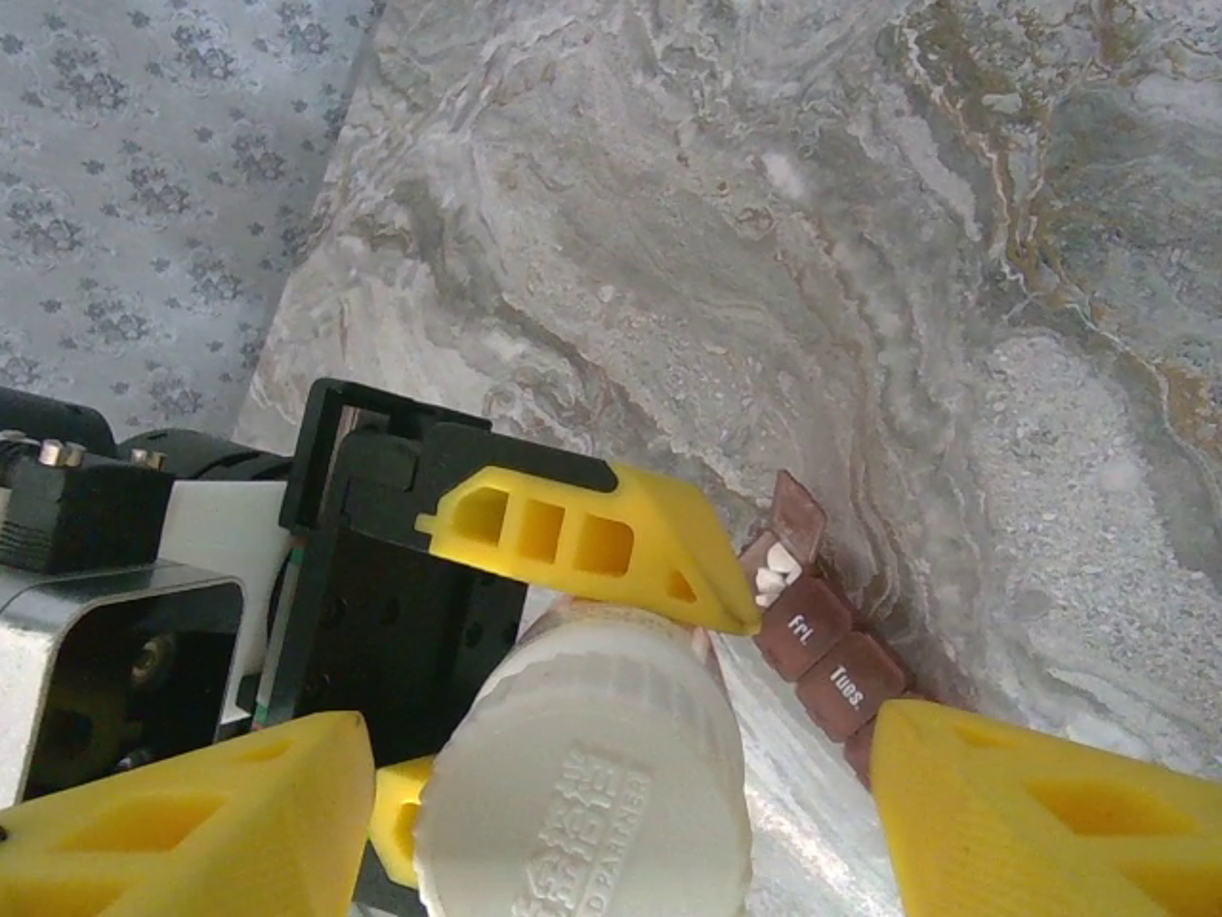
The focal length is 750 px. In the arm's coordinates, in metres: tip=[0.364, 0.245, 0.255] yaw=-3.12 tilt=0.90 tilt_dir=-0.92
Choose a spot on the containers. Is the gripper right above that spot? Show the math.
Containers: pixel (825, 640)
Going straight down, the gripper lands at: (622, 741)
Error right in the picture ~ -0.058 m, ignoring height (the point only appears right of the landing spot because of the viewpoint)
Error up in the picture ~ 0.011 m
Picture right, in the arm's axes = (cos(yaw), sin(yaw)) = (cos(-3.12), sin(-3.12)) = (-1.000, -0.022)
Picture up, in the arm's axes = (-sin(yaw), cos(yaw)) = (0.022, -1.000)
Move = error right * picture right + error up * picture up = -0.058 * (-1.000, -0.022) + 0.011 * (0.022, -1.000) = (0.058, -0.010) m
Target = tip + move = (0.364, 0.245) + (0.058, -0.010) = (0.422, 0.235) m
Distance to move = sqrt(0.058**2 + (-0.010)**2) = 0.059 m
Lined up (within 0.02 m)? 0.059 >= 0.02, so no
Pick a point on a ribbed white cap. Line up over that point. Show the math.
Ribbed white cap: pixel (583, 784)
Going straight down, the gripper lands at: (622, 741)
Error right in the picture ~ -0.001 m
Error up in the picture ~ -0.004 m
Picture right, in the arm's axes = (cos(yaw), sin(yaw)) = (cos(-3.12), sin(-3.12)) = (-1.000, -0.022)
Picture up, in the arm's axes = (-sin(yaw), cos(yaw)) = (0.022, -1.000)
Move = error right * picture right + error up * picture up = -0.001 * (-1.000, -0.022) + (-0.004) * (0.022, -1.000) = (0.001, 0.004) m
Target = tip + move = (0.364, 0.245) + (0.001, 0.004) = (0.365, 0.249) m
Distance to move = sqrt(0.001**2 + 0.004**2) = 0.004 m
Lined up to begin with (within 0.02 m)? 0.004 < 0.02, so yes
